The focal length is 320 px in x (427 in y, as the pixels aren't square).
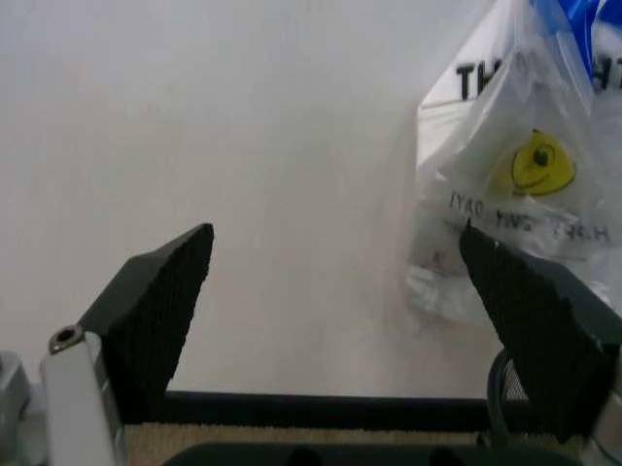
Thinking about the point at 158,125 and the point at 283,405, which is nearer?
the point at 158,125

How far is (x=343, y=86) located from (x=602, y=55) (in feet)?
0.977

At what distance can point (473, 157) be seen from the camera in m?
0.380

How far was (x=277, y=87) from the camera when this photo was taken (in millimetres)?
400

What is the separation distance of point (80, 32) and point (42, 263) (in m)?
0.256

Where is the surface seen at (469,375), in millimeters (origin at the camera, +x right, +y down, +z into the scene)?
(256, 168, 500)

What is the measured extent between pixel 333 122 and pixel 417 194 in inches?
4.97

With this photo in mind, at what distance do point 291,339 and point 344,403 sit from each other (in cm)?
11.8

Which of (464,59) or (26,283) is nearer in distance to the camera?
(464,59)

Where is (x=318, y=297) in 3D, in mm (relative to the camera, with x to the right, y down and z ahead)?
(13, 70, 468)

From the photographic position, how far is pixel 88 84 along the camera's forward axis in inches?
15.71

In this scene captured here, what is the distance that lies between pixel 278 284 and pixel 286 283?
0.45 inches

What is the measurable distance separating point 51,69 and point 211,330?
33.0 centimetres

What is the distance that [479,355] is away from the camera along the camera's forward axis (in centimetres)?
49.3

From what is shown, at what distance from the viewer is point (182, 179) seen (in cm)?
42.8

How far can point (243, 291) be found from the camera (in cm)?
46.6

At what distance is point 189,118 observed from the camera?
40.9 centimetres

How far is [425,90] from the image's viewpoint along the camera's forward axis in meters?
0.401

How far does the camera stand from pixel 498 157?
397 mm

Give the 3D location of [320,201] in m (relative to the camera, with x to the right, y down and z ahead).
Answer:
(0.015, -0.034, 0.435)
